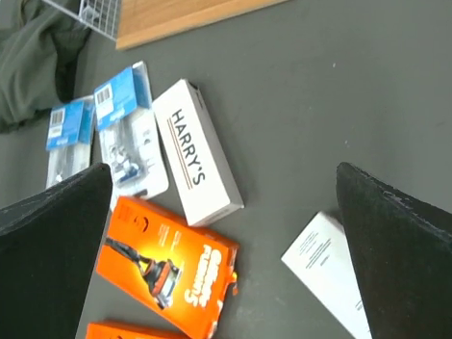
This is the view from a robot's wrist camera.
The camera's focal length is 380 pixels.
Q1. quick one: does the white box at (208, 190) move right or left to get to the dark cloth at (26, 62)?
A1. left

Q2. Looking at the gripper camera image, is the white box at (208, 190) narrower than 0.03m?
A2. no

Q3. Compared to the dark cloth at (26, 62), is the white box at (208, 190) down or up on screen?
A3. down

